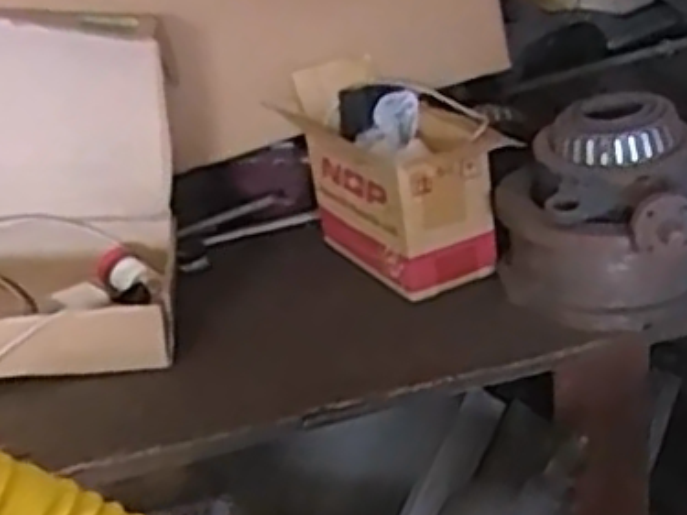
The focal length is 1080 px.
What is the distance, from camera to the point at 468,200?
1091 mm

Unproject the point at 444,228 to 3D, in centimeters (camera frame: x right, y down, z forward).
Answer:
(10.3, -2.9, 108.7)

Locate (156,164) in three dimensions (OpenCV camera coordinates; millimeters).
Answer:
(-183, -93, 1176)

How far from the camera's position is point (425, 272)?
109.7 cm

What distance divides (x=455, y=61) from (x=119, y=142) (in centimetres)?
42.3

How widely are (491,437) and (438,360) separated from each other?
0.340m

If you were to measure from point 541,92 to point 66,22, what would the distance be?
637mm

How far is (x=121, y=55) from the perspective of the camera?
44.09 inches

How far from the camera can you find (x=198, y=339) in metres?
1.121

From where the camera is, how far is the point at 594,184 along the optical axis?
1000 mm

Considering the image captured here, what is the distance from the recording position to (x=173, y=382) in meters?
1.027

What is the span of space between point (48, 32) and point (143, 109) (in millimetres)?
108

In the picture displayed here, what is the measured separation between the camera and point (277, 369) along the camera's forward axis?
102.7 cm

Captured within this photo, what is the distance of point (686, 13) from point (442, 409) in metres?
0.668

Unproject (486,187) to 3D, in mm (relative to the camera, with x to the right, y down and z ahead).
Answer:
(146, -70, 1099)

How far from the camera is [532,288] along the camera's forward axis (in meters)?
1.088

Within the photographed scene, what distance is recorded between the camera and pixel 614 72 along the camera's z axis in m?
1.573

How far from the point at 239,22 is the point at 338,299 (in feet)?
1.581
